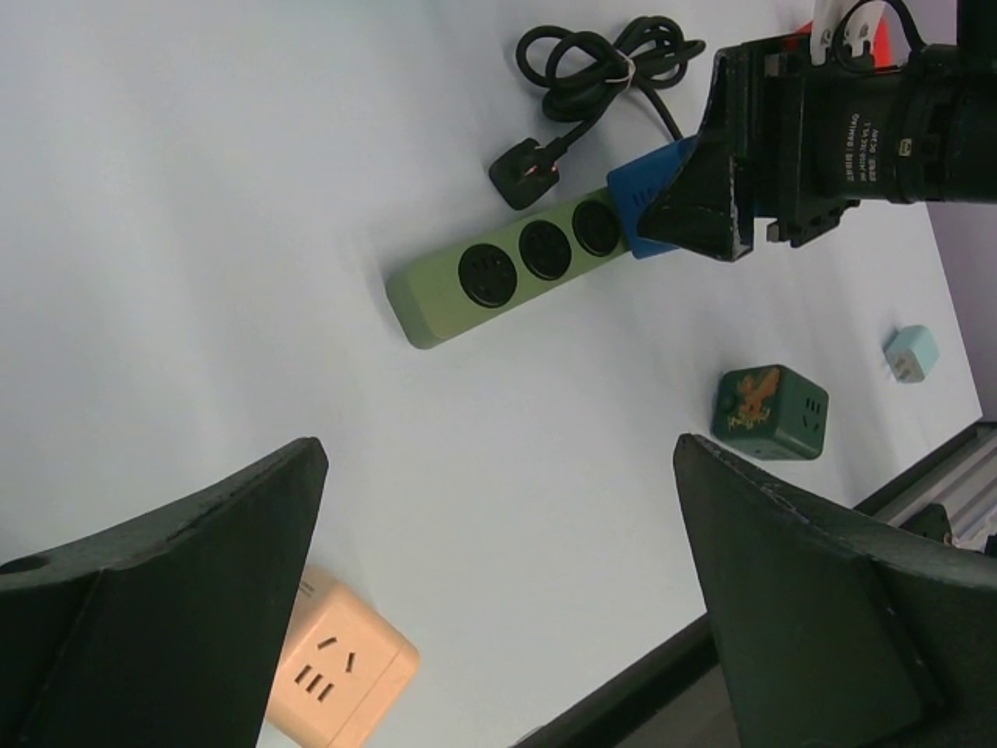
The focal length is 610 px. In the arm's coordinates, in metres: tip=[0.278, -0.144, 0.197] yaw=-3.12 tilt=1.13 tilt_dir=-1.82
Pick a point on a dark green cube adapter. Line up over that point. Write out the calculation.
Dark green cube adapter: at (770, 416)
Going straight down, the gripper lands at: (318, 469)
Gap right in the image ~ 0.296 m
Gap up in the image ~ 0.037 m
Image right, in the arm's axes = (cos(yaw), sin(yaw)) = (cos(-3.12), sin(-3.12)) = (-1.000, -0.022)
Image up, in the arm's axes = (-sin(yaw), cos(yaw)) = (0.022, -1.000)
Move = gap right * image right + gap up * image up = 0.296 * (-1.000, -0.022) + 0.037 * (0.022, -1.000) = (-0.295, -0.044) m
Goal = tip + move = (0.278, -0.144) + (-0.295, -0.044) = (-0.017, -0.188) m
Distance to move = sqrt((-0.295)**2 + (-0.044)**2) = 0.298 m
Already lined up (within 0.02 m)? 0.298 >= 0.02, so no
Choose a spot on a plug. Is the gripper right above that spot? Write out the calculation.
Plug: at (524, 172)
Going straight down, the gripper lands at: (318, 469)
Gap right in the image ~ 0.110 m
Gap up in the image ~ 0.183 m
Image right, in the arm's axes = (cos(yaw), sin(yaw)) = (cos(-3.12), sin(-3.12)) = (-1.000, -0.022)
Image up, in the arm's axes = (-sin(yaw), cos(yaw)) = (0.022, -1.000)
Move = gap right * image right + gap up * image up = 0.110 * (-1.000, -0.022) + 0.183 * (0.022, -1.000) = (-0.106, -0.185) m
Goal = tip + move = (0.278, -0.144) + (-0.106, -0.185) = (0.172, -0.329) m
Distance to move = sqrt((-0.106)**2 + (-0.185)**2) = 0.213 m
Lined up (within 0.02 m)? 0.213 >= 0.02, so no
